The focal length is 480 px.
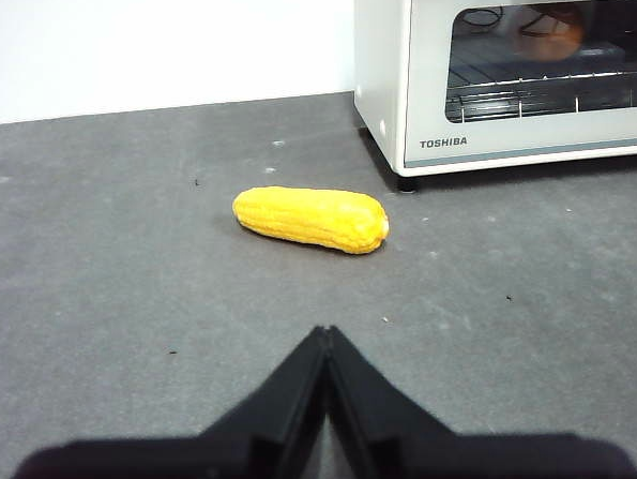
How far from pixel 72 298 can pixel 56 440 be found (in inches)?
4.80

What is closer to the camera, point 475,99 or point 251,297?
point 251,297

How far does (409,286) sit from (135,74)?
0.540 metres

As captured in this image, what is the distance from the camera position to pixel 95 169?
21.14 inches

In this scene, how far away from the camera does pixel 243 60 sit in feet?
2.307

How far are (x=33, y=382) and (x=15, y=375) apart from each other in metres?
0.014

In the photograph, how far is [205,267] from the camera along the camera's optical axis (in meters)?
0.370

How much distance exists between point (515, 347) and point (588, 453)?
248mm

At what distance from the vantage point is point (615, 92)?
0.412 meters

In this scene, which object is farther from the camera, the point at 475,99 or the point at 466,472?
the point at 475,99

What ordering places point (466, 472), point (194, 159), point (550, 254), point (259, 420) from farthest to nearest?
point (194, 159)
point (550, 254)
point (259, 420)
point (466, 472)

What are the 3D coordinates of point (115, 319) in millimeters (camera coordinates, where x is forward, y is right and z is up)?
(324, -134, -53)

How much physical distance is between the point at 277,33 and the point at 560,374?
593mm

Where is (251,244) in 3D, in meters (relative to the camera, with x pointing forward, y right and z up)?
(0.394, -0.055, -0.004)

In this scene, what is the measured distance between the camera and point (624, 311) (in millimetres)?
304

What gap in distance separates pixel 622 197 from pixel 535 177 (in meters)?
0.074

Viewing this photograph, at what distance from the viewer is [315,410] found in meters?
0.104

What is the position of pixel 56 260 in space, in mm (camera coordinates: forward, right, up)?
(387, -206, -17)

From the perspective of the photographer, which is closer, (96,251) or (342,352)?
(342,352)

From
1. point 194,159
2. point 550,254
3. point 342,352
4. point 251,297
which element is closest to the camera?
point 342,352

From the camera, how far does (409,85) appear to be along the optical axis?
38.8cm

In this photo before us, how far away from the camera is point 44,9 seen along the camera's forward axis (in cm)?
62.4

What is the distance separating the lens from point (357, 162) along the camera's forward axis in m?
0.521
